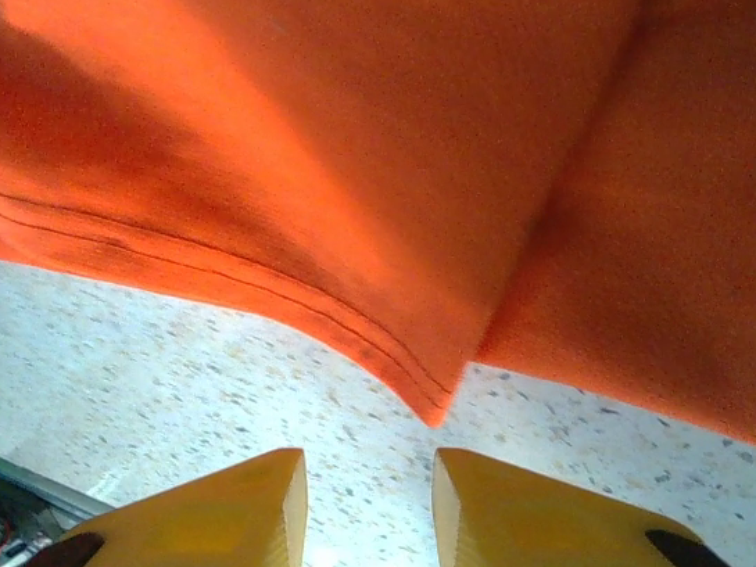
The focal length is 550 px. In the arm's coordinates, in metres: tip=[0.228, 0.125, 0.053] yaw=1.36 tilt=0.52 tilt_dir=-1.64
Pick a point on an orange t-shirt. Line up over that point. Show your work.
Orange t-shirt: at (332, 103)
Spot straight below the gripper: (447, 361)
Offset right in the picture: about -0.028 m
Offset up in the picture: about 0.052 m
Picture right, in the arm's axes = (cos(yaw), sin(yaw)) = (cos(1.36), sin(1.36)) = (0.209, 0.978)
Picture up, in the arm's axes = (-sin(yaw), cos(yaw)) = (-0.978, 0.209)
Move = offset right * picture right + offset up * picture up = -0.028 * (0.209, 0.978) + 0.052 * (-0.978, 0.209) = (-0.057, -0.017) m
Goal = tip + move = (0.228, 0.125) + (-0.057, -0.017) = (0.171, 0.108) m
Distance to move = sqrt((-0.057)^2 + (-0.017)^2) = 0.059 m
Lined up before moving (within 0.02 m)? 0.059 >= 0.02, so no
